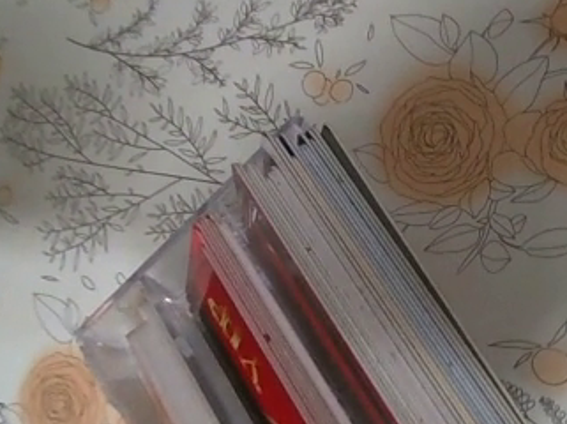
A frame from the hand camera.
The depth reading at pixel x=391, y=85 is 227 millimeters.
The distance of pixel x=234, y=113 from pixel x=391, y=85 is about 59 millimeters.
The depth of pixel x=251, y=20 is 251 millimeters.
